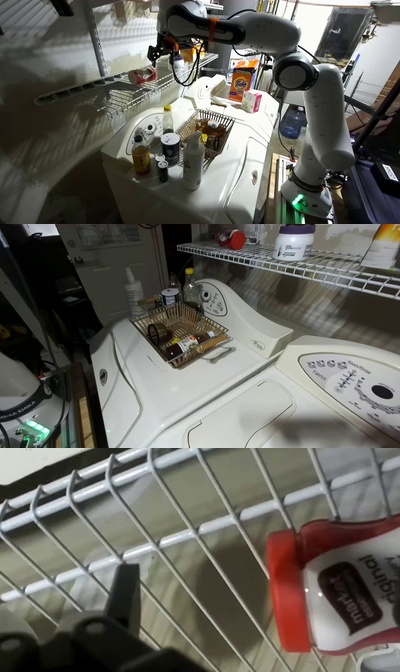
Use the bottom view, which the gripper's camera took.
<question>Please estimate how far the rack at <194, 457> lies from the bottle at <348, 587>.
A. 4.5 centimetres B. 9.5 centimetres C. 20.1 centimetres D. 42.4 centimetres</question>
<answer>B. 9.5 centimetres</answer>
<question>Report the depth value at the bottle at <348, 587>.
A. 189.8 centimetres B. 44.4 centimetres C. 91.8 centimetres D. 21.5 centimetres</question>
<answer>D. 21.5 centimetres</answer>
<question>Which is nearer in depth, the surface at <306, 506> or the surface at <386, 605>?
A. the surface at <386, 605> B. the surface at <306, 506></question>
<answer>A. the surface at <386, 605></answer>
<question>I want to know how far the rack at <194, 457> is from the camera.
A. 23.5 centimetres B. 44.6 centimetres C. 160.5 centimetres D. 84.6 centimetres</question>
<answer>A. 23.5 centimetres</answer>
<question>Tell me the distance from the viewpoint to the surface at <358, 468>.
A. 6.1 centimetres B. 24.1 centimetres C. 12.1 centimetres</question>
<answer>B. 24.1 centimetres</answer>
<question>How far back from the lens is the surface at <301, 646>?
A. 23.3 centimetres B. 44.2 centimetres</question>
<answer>A. 23.3 centimetres</answer>
